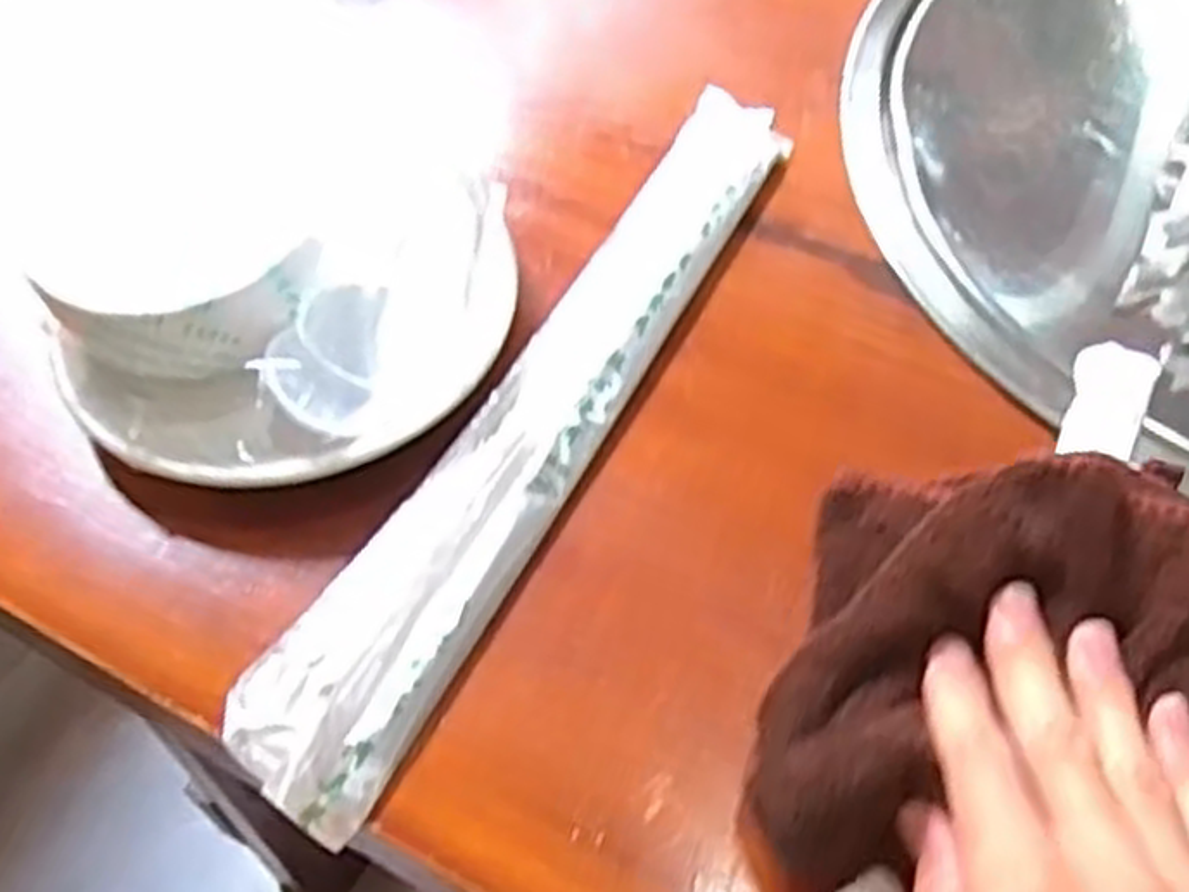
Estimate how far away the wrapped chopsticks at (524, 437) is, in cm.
39.9
